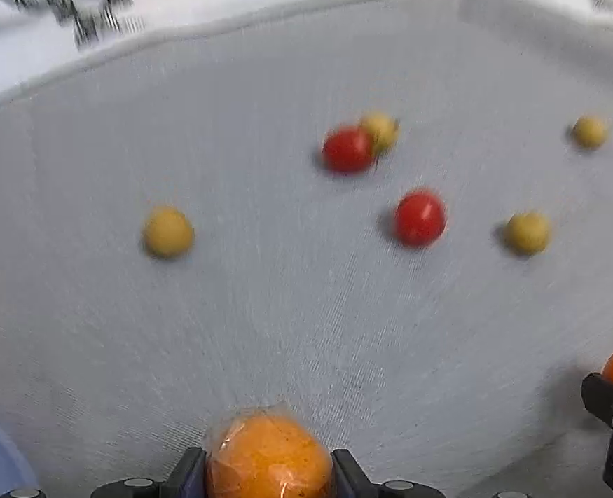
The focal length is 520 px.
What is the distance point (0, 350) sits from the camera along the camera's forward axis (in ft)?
0.784

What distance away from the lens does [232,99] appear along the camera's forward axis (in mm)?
368

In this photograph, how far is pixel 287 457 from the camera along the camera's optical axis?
12.3 centimetres

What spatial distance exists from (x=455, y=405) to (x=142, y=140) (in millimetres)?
259

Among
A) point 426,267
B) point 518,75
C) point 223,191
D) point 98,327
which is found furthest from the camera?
point 518,75

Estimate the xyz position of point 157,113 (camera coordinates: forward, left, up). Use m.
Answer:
(0.358, 0.105, 0.101)

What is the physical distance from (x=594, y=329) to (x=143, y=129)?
0.316 m

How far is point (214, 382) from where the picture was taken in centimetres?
23.6

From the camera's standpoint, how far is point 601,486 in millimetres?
205

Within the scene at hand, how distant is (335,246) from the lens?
0.289 metres

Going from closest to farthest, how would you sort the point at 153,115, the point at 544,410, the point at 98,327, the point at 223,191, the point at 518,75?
the point at 544,410 → the point at 98,327 → the point at 223,191 → the point at 153,115 → the point at 518,75

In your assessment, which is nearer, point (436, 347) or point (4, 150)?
point (436, 347)

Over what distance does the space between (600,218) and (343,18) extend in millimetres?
273

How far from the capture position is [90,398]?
0.742ft

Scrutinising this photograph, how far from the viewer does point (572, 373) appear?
0.245 m

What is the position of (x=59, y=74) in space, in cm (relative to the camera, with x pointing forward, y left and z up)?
(39.2, 20.5, 15.6)

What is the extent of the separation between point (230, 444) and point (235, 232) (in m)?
0.177

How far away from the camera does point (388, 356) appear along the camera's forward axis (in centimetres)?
24.8

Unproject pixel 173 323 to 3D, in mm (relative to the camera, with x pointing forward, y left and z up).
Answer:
(254, 67, -37)

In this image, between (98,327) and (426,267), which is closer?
(98,327)

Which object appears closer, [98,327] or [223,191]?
[98,327]

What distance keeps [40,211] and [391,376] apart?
0.234 meters

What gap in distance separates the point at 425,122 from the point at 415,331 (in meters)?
0.171
